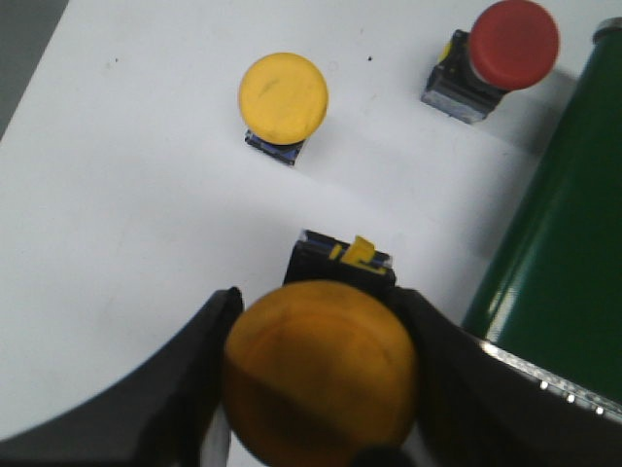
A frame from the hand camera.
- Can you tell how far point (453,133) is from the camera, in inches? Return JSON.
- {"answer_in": 11.0}
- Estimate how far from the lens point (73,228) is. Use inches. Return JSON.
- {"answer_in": 10.6}
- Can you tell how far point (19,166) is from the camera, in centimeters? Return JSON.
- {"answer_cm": 26.9}
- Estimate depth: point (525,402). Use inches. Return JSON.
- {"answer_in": 2.6}
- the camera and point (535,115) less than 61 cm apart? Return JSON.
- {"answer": true}
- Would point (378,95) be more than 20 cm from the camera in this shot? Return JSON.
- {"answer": true}
